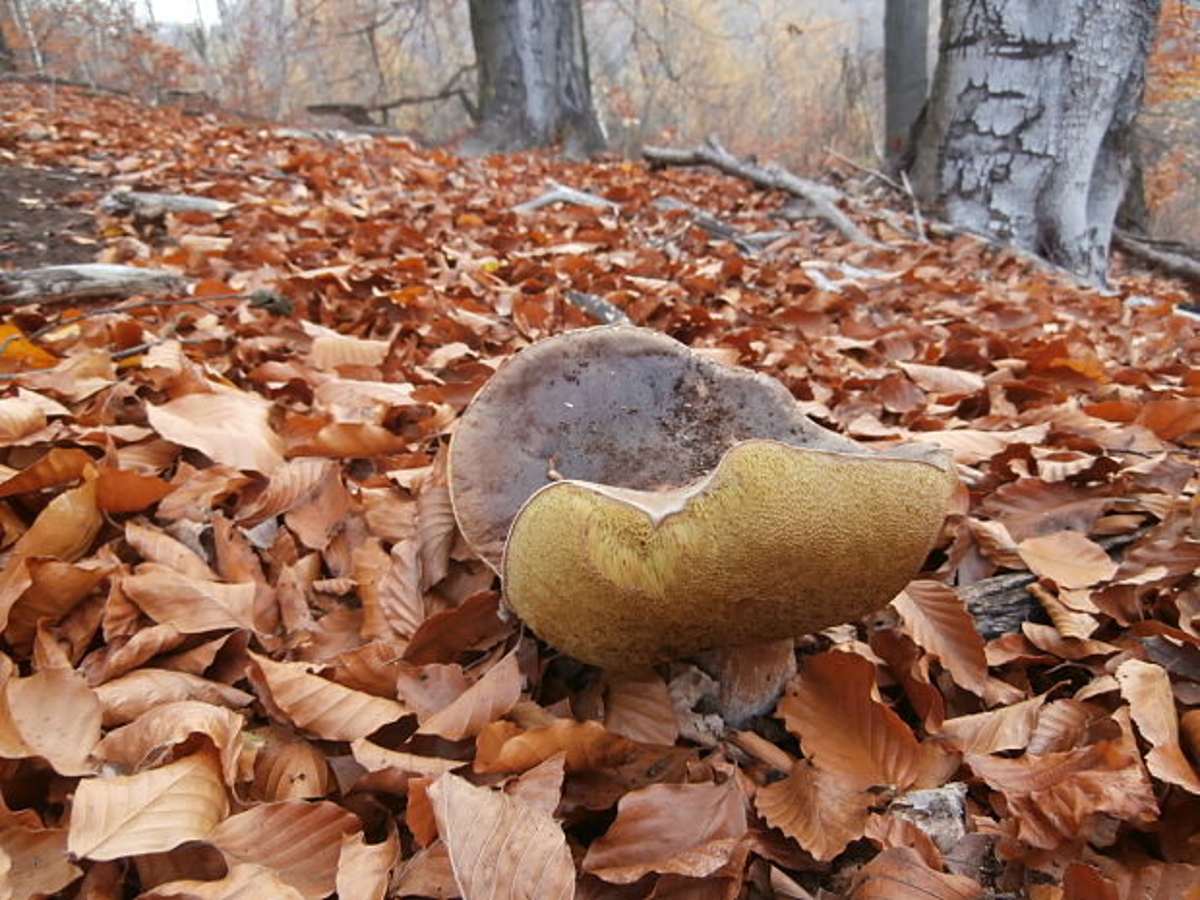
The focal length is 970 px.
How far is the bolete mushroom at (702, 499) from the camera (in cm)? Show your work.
Edges: (448, 496), (953, 496)
True span ≈ 19.2 cm
Span in pixels = 953 − 448 = 505 px
Depth = focal length × true span / span in pixels = 970 × 19.2 / 505 = 36.9 cm
